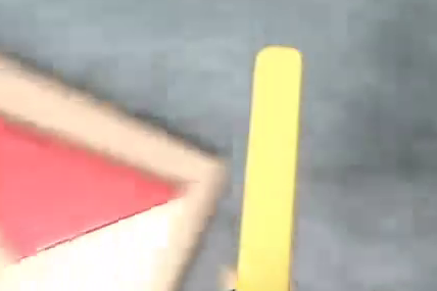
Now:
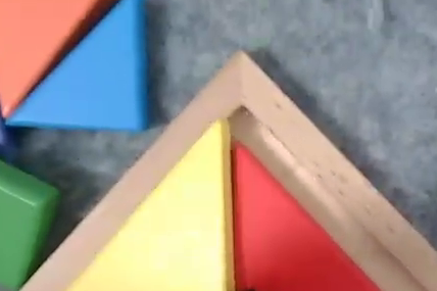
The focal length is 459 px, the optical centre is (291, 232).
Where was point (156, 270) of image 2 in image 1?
out of view
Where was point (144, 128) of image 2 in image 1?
out of view
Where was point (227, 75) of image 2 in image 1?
out of view
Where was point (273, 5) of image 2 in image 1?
out of view
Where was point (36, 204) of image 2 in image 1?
out of view
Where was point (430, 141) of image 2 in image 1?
[63, 22]
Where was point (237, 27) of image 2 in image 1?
out of view
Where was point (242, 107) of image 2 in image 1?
out of view
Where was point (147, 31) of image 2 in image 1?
out of view
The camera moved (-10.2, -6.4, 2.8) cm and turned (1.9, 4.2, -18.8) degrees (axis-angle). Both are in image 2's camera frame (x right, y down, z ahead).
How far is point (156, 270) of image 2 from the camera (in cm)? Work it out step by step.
Match in image 1: out of view, so can't triangulate
Depth: about 12.9 cm
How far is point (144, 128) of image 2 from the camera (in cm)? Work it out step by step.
Match in image 1: out of view, so can't triangulate
Depth: about 12.6 cm
